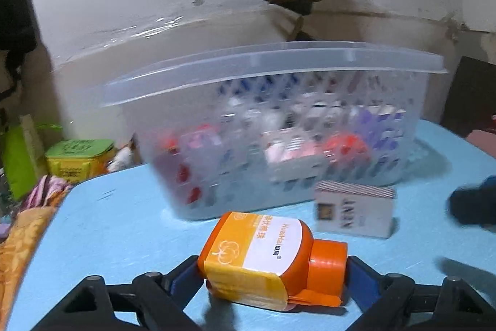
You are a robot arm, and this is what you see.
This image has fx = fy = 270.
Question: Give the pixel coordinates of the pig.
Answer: no pig in view

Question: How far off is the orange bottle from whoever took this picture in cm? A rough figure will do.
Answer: 13

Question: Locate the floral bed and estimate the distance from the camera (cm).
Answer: not visible

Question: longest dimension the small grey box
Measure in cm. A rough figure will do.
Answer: 6

